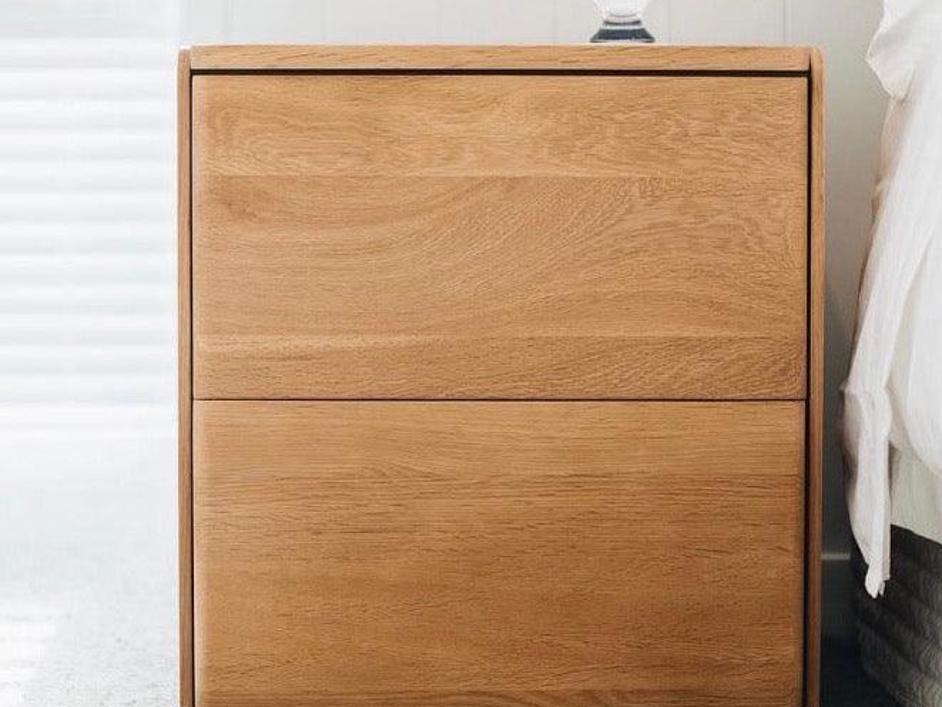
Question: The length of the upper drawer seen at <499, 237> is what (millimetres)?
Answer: Somewhere around 454 millimetres.

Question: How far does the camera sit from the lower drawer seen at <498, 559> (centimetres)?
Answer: 147.8 centimetres or so.

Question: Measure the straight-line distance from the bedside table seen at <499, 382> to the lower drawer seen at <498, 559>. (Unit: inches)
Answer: That's roughly 5.2 inches.

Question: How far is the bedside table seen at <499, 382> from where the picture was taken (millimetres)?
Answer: 1479 millimetres from the camera.

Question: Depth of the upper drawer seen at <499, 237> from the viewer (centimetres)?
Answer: That's 147.8 centimetres.

